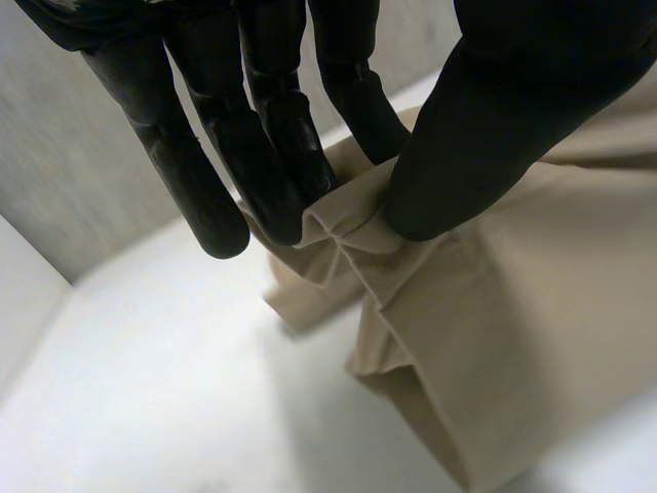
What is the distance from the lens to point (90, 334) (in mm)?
465

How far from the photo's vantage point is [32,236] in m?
0.67

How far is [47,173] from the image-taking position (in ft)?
2.09

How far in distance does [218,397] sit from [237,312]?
0.09 m

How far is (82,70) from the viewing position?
599mm

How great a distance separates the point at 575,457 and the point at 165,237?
0.63 m

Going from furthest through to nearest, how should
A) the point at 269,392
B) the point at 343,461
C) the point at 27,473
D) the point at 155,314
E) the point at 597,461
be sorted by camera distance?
the point at 155,314
the point at 27,473
the point at 269,392
the point at 343,461
the point at 597,461

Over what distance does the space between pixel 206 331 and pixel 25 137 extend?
0.51 meters

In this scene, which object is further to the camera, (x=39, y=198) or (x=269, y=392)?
(x=39, y=198)

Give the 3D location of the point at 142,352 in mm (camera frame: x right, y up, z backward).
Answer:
(-171, -94, -366)

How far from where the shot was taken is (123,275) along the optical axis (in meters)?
0.59

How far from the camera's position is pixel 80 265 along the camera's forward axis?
70.2 centimetres

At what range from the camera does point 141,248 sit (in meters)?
0.67

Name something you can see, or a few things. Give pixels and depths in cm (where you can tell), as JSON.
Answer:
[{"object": "white counter", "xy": [155, 412], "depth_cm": 28.5}, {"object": "shorts", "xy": [513, 329]}]

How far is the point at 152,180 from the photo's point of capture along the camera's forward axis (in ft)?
2.25

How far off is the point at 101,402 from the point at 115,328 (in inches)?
5.05

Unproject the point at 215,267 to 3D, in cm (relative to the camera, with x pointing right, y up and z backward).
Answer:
(-12.9, -2.0, -45.3)
